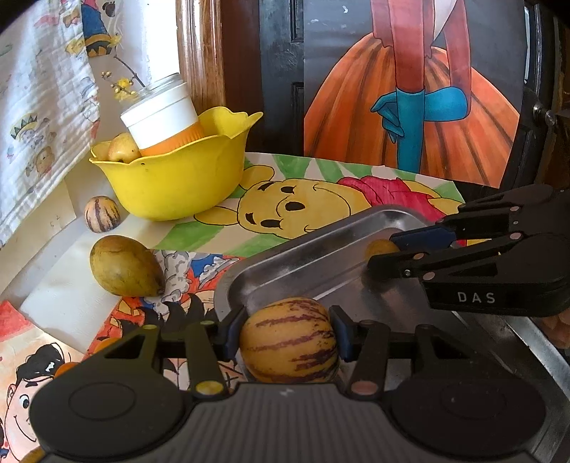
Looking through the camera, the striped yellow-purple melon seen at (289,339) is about 0.114 m away.
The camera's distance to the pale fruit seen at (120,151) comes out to 0.252 m.
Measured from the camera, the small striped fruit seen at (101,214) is 0.267 m away.
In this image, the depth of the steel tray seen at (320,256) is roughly 0.225 m.
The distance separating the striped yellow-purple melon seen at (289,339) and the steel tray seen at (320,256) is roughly 0.119 m.
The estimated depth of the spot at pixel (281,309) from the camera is 0.126 m.
